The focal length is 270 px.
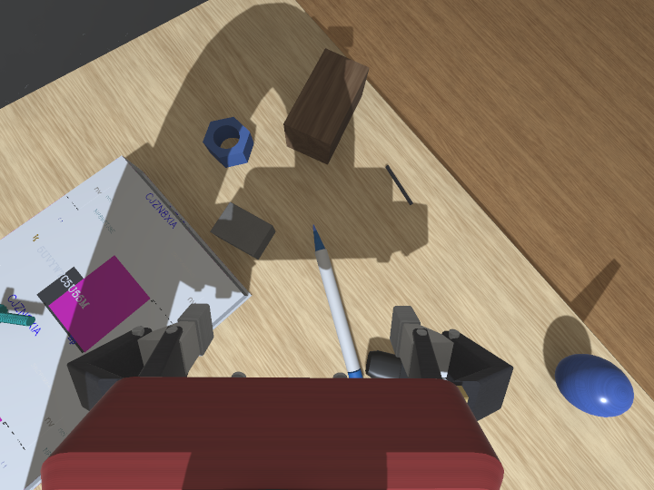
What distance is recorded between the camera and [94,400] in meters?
0.10

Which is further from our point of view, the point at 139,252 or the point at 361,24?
the point at 361,24

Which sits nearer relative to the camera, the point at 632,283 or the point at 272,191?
the point at 272,191

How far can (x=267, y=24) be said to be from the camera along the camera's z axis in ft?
0.84

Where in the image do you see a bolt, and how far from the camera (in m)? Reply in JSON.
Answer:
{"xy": [14, 318], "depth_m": 0.161}

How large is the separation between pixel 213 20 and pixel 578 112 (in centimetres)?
149.1

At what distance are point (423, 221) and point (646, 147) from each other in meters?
1.57

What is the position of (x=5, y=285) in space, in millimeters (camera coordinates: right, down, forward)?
(-205, 26, 173)

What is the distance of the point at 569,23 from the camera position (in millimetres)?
1221

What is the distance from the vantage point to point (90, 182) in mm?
189

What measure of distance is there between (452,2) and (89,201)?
1.62m

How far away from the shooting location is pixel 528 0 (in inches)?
48.44

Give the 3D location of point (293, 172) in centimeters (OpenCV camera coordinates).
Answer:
(-2.8, -6.1, 22.9)

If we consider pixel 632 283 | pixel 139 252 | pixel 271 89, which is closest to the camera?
pixel 139 252

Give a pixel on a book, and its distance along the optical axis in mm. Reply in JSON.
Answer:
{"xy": [91, 299], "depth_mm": 175}

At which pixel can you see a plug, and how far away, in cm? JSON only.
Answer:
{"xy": [384, 366], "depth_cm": 19.1}

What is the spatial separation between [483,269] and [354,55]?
1.19 meters

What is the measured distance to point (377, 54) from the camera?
1.12 m

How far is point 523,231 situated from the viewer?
101.3cm

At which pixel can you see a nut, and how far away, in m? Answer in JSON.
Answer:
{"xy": [223, 133], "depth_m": 0.223}

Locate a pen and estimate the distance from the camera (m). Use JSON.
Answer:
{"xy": [336, 308], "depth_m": 0.200}

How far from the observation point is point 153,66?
23.9 cm

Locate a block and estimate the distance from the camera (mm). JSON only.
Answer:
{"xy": [243, 230], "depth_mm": 196}
